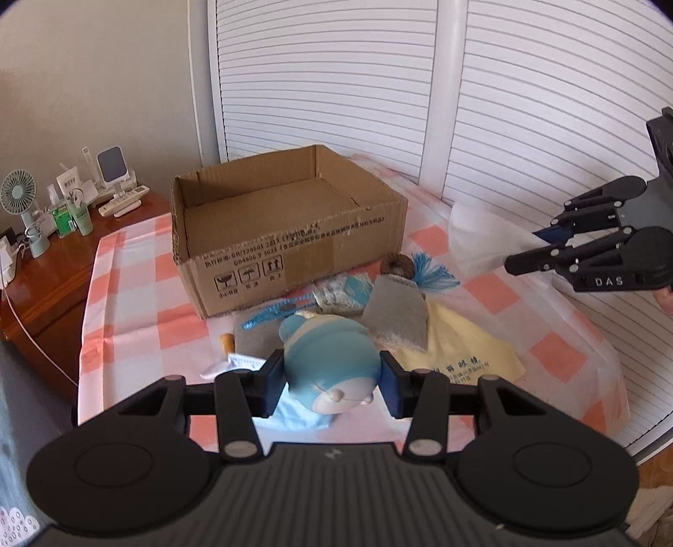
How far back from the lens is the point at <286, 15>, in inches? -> 20.9 in.
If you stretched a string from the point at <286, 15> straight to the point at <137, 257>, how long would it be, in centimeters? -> 62.9 cm.
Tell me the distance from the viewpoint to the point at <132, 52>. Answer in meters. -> 0.575 m.
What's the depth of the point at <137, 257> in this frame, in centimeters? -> 37.9 cm.
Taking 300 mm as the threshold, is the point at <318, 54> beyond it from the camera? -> Yes.
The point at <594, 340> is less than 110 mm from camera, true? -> No.
